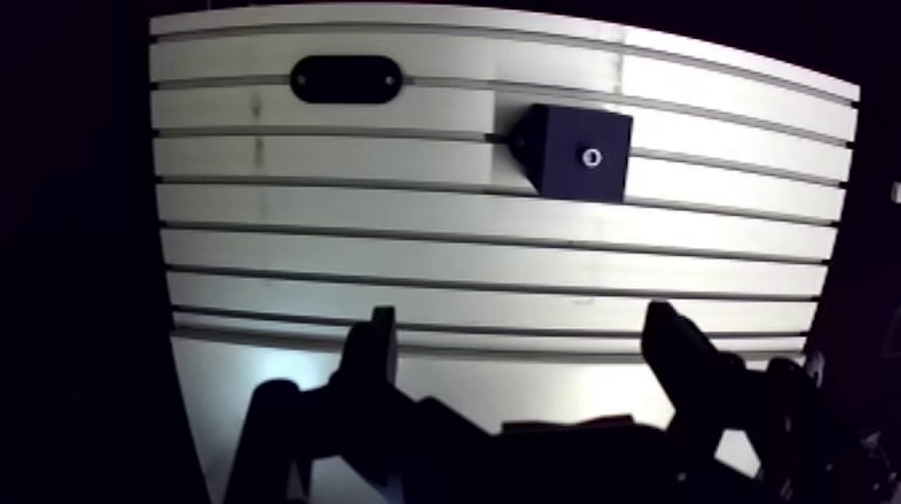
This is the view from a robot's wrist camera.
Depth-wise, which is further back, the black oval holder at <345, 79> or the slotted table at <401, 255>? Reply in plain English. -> From the camera's viewpoint, the farther of the black oval holder at <345, 79> and the slotted table at <401, 255> is the slotted table.
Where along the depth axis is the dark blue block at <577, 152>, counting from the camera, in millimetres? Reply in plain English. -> The dark blue block at <577, 152> is at a depth of 404 millimetres.
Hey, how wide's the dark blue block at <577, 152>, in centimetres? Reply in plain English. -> A grasp on the dark blue block at <577, 152> requires a jaw opening of about 7.6 centimetres.
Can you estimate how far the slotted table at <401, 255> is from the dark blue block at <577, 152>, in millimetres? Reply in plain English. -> The distance from the dark blue block at <577, 152> to the slotted table at <401, 255> is 203 millimetres.
